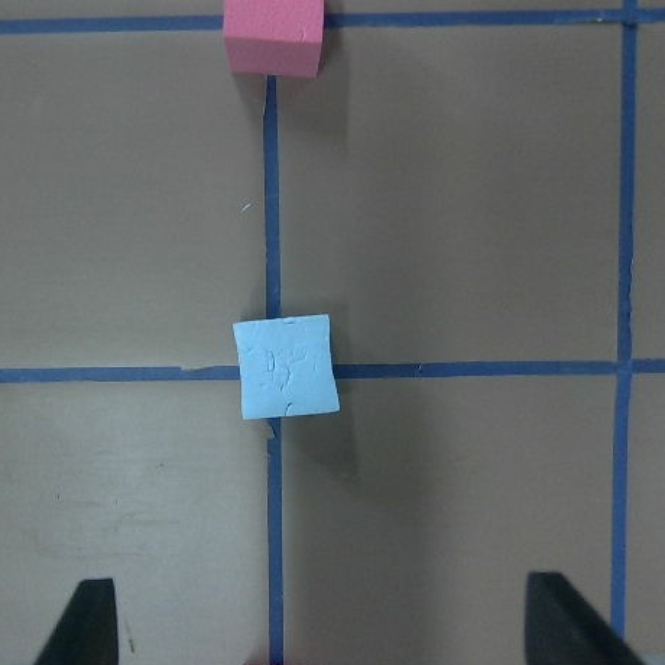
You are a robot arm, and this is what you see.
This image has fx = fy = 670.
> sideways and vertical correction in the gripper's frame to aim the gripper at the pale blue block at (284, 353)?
Left 2 millimetres, up 27 millimetres.
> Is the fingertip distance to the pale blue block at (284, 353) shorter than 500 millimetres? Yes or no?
Yes.
